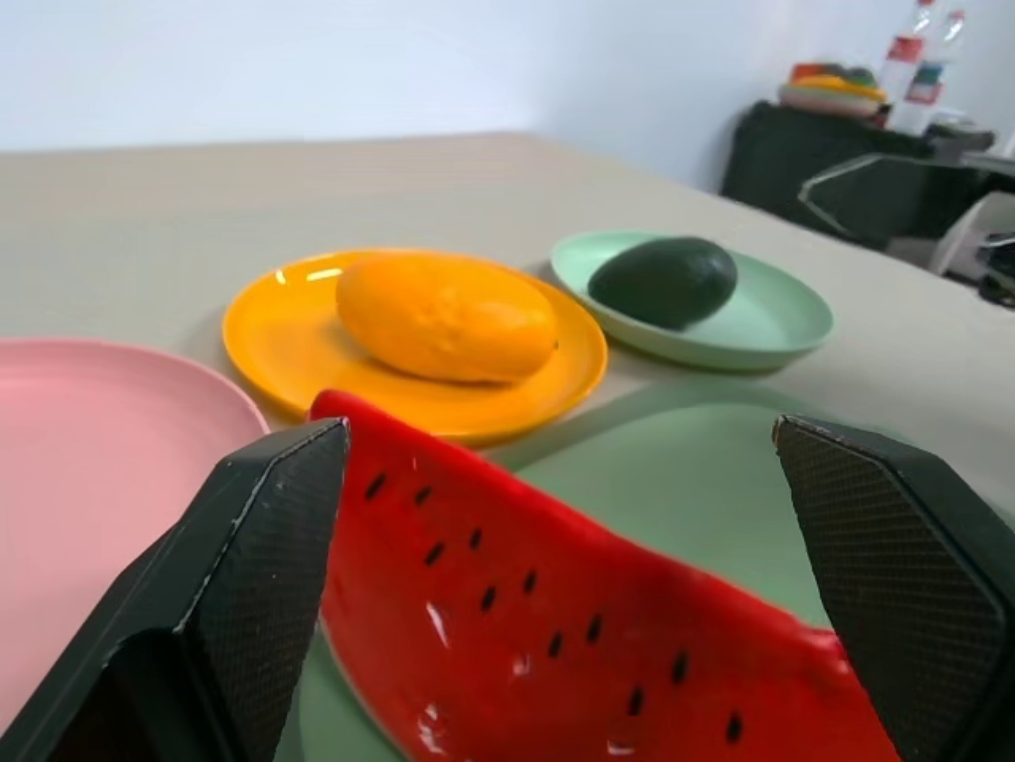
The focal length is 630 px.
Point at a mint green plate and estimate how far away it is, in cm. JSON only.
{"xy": [773, 321], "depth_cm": 42.8}
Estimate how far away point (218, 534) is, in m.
0.06
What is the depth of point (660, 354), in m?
0.36
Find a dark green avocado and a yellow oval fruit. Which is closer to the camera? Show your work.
Dark green avocado: pixel (668, 284), depth: about 38.4 cm
Yellow oval fruit: pixel (438, 316), depth: about 28.6 cm
Compare the depths: 28.6 < 38.4
Closer: yellow oval fruit
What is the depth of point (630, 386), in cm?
33.2
